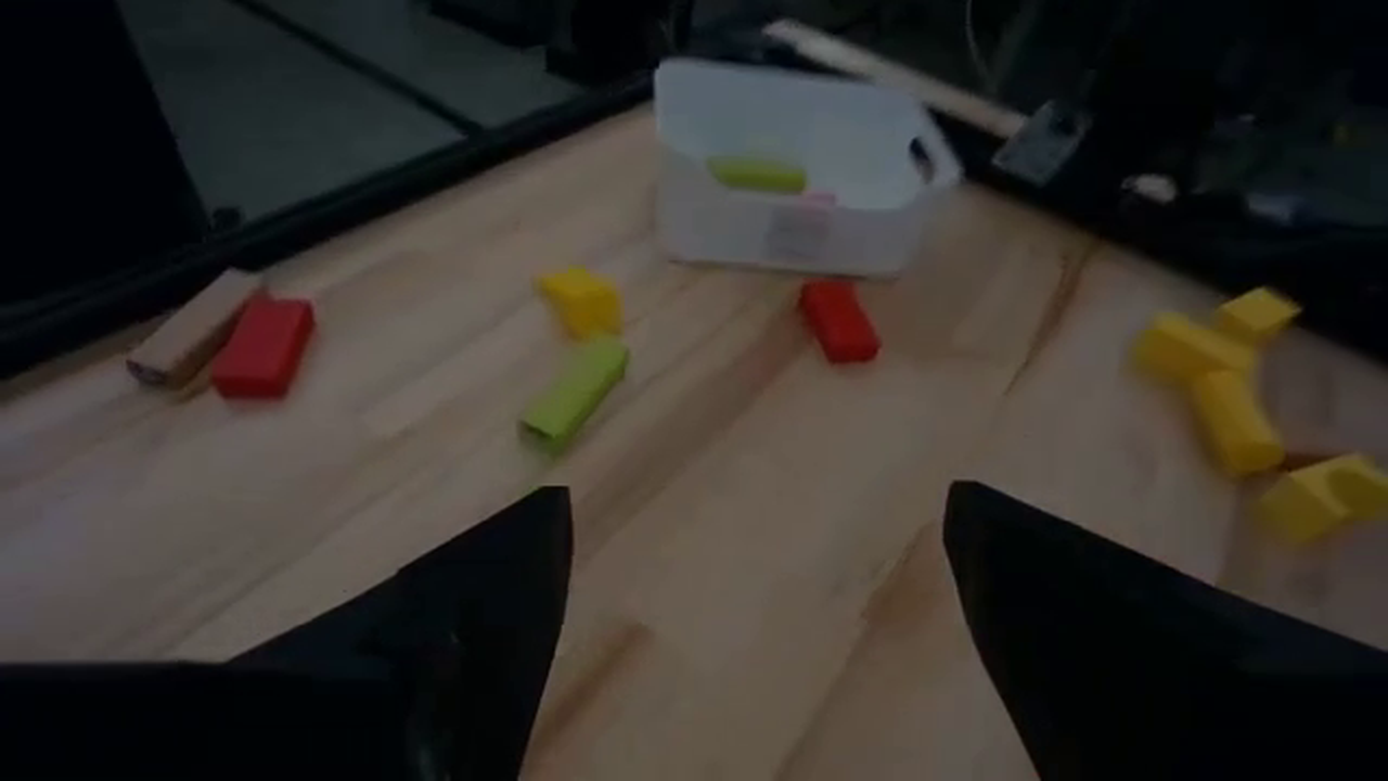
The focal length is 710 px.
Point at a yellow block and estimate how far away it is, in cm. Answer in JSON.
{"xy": [1245, 443], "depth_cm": 39.5}
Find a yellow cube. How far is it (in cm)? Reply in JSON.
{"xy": [586, 300], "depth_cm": 40.3}
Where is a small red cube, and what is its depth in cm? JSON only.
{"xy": [256, 359], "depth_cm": 34.6}
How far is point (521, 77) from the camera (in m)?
2.58
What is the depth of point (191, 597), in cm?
27.6
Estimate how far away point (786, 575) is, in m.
0.32
